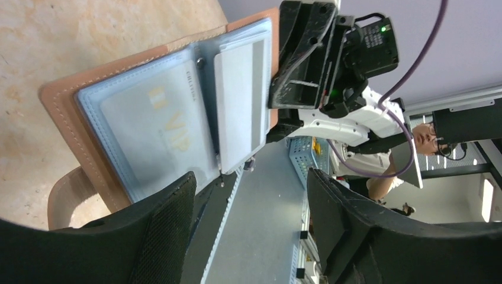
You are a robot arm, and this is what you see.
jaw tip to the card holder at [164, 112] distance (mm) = 61
